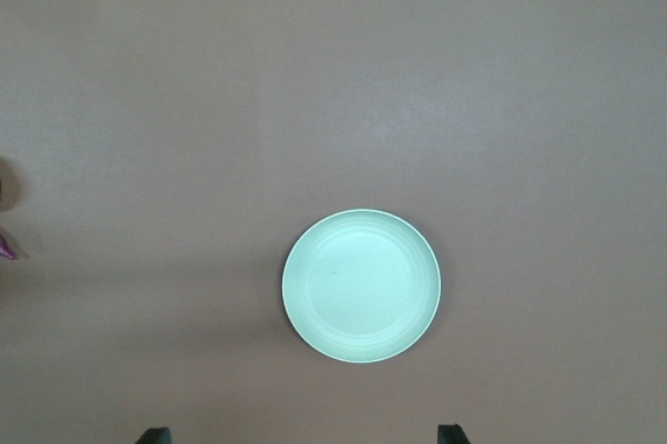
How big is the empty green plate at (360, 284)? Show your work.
Real span ≈ 22.7 cm
Opposite edges: (305, 341), (417, 230)
Apparent span = √((417 - 305)² + (341 - 230)²) = 158 px
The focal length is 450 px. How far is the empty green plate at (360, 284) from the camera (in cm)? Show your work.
Depth = focal length × real span / apparent span = 450 × 22.7 / 158 = 64.7 cm
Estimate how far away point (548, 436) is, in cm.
70.7
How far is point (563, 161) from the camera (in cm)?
62.4
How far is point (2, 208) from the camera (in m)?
0.658
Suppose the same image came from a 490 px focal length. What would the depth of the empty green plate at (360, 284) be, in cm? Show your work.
Depth = focal length × real span / apparent span = 490 × 22.7 / 158 = 70.4 cm
